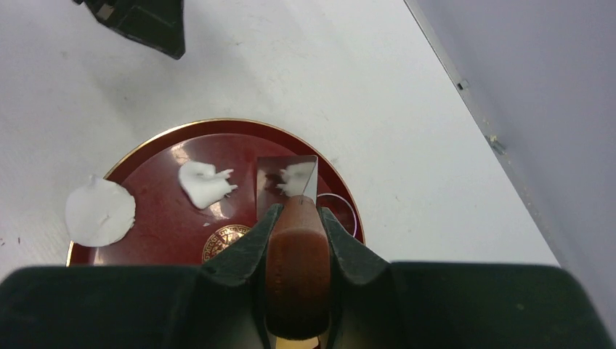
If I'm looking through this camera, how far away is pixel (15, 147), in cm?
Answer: 29.8 cm.
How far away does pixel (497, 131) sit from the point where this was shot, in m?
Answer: 0.536 m.
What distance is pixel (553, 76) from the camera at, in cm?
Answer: 42.8 cm.
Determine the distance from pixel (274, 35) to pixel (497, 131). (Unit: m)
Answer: 0.404 m.
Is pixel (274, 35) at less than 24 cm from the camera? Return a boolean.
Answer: False
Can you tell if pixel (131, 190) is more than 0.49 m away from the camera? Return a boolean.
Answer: False
